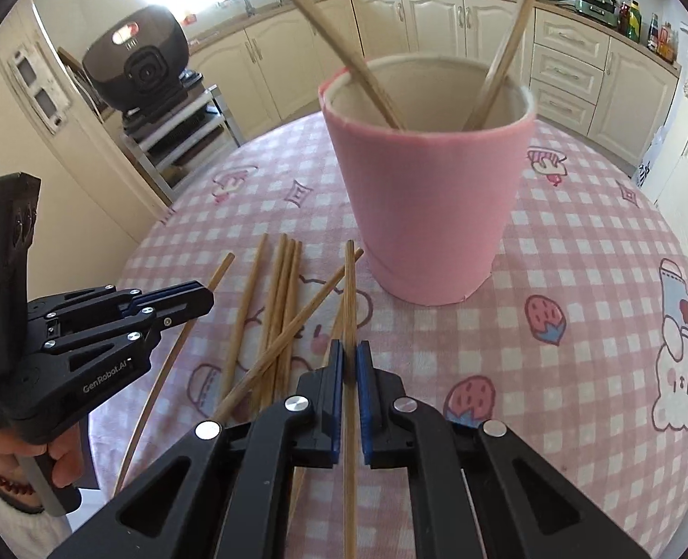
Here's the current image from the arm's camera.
how far away is the pink cup from the camera in this shot
Give it in cm. Not visible? Then just say 'none'. Answer: 8.6
Give the depth of point (311, 478) relative to the camera. Give it in cm. Answer: 12.1
